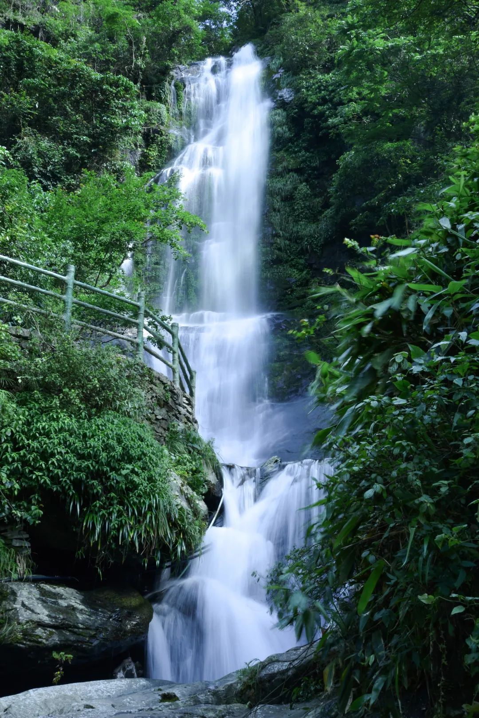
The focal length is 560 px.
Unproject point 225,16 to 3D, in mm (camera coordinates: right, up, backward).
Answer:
(-702, 17200, -28016)

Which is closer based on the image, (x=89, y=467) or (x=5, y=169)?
(x=89, y=467)

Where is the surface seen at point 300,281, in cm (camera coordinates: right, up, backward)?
(199, 253, -1809)

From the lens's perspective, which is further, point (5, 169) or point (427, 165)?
point (427, 165)

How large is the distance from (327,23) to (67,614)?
2337 centimetres

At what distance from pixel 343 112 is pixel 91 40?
1109 cm

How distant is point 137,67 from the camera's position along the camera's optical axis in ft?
75.6

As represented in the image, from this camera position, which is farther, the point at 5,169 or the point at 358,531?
the point at 5,169

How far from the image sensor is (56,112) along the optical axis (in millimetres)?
18016

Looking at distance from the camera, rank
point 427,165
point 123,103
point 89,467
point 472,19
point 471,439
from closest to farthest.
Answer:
point 471,439
point 89,467
point 472,19
point 427,165
point 123,103

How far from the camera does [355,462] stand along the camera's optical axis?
7.47 ft

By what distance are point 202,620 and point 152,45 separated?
955 inches

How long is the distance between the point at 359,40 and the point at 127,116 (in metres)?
8.38

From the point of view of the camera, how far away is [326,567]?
2.43 metres

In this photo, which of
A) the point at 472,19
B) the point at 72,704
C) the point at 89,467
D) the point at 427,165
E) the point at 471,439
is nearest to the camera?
the point at 471,439

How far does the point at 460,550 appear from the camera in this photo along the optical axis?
6.31 ft

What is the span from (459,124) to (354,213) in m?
4.27

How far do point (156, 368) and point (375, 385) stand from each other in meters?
11.4

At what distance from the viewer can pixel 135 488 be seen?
19.8 ft

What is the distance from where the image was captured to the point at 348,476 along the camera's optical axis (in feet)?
7.77

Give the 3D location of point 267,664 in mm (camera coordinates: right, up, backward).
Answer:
(186, -2012, -3678)

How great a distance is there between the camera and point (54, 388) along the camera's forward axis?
6312 millimetres

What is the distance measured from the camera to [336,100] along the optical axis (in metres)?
19.1
